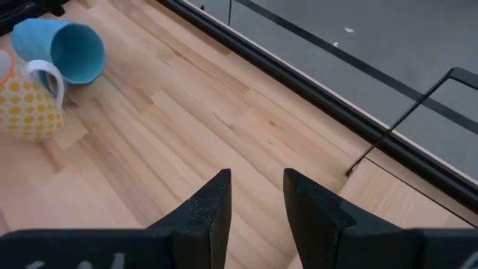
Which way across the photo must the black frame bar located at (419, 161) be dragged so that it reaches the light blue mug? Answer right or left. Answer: left
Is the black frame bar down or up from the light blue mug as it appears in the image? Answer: down
